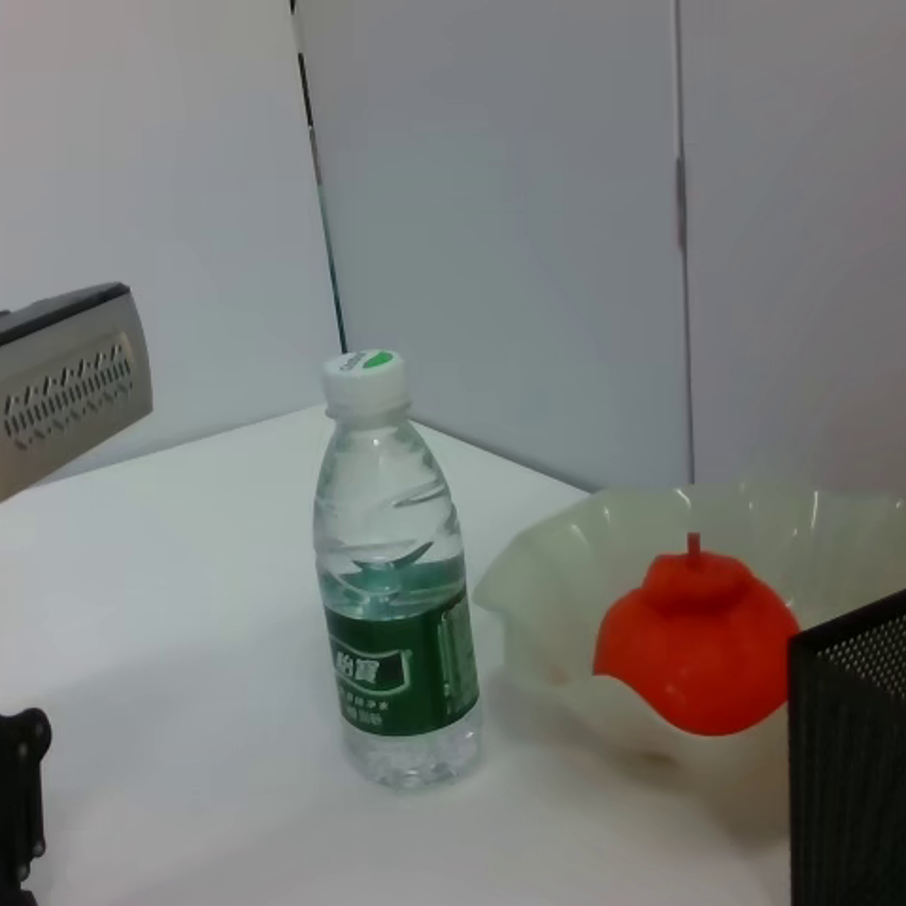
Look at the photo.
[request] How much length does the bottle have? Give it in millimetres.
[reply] 182 mm.
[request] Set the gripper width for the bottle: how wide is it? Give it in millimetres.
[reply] 59 mm.
